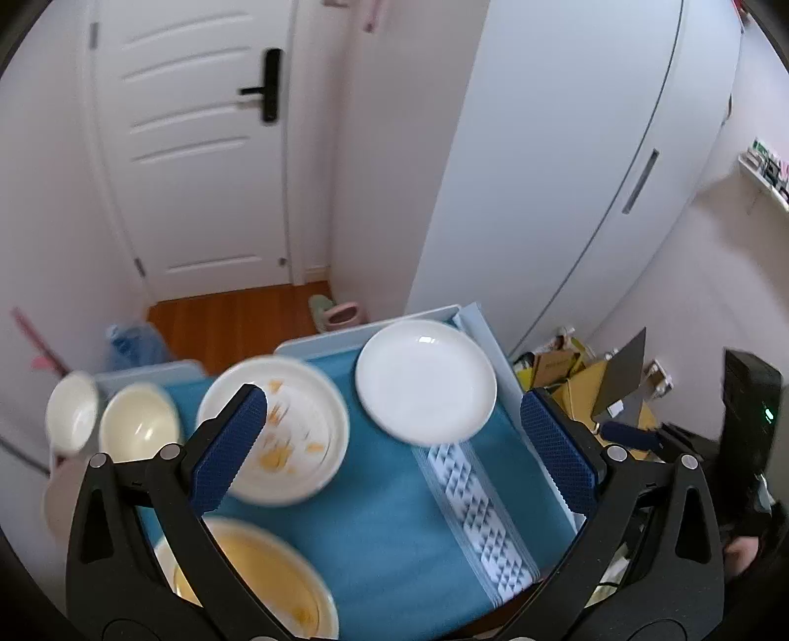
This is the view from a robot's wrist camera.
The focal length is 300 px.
Looking at the picture, what's the actual width of the white plate located at (426, 382) (inches)?
Maybe 7.5 inches.
Guess how far the white plate located at (426, 382) is from the lens. Use inches.
The depth is 16.0 inches.
